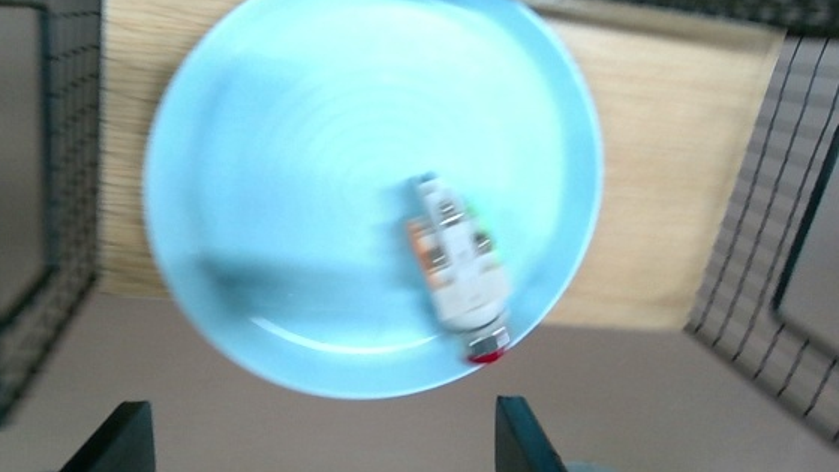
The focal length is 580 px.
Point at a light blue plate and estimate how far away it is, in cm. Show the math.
Pixel: (361, 77)
Edges: (180, 305), (564, 49)
Span in the image = sqrt((564 - 180)^2 + (305 - 49)^2) = 462 px
Physical span: about 18.3 cm
Depth = focal length * physical span / span in the image = 580 * 18.3 / 462 = 23.0 cm
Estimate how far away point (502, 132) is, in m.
0.244
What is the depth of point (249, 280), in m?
0.248
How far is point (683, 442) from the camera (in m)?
0.548
